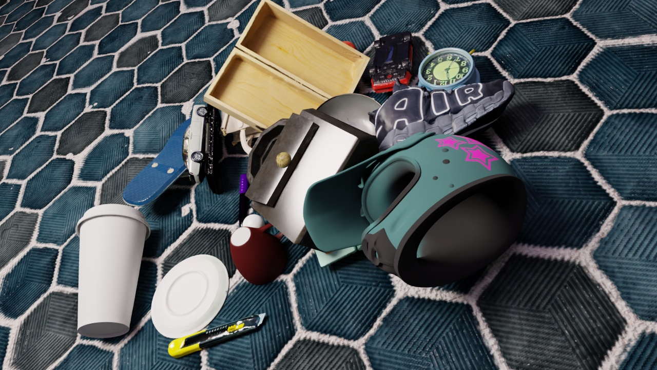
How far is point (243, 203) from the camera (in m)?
0.912
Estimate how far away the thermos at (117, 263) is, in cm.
86.5
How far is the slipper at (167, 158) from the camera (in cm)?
102.9
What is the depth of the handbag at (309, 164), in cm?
75.8
